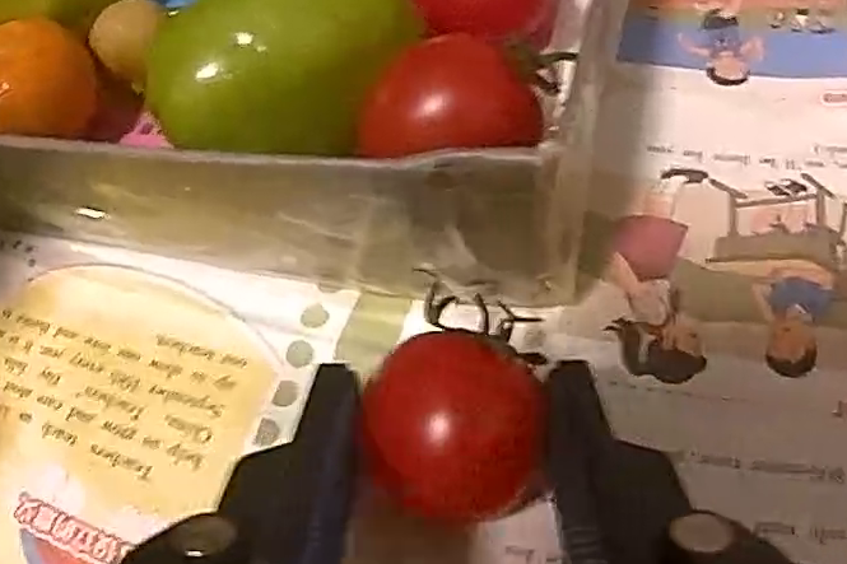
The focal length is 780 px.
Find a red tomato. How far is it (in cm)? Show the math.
Pixel: (454, 411)
Edges: (453, 330), (453, 521)
Size in the image = 521 − 330 = 191 px
Real size ≈ 2.8 cm
Depth = focal length × real size / size in the image = 780 × 2.8 / 191 = 11.4 cm
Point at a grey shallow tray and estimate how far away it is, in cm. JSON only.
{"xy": [489, 222], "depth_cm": 12.2}
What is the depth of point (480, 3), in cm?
16.2
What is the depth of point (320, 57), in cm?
13.0
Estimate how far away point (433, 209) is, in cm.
12.1
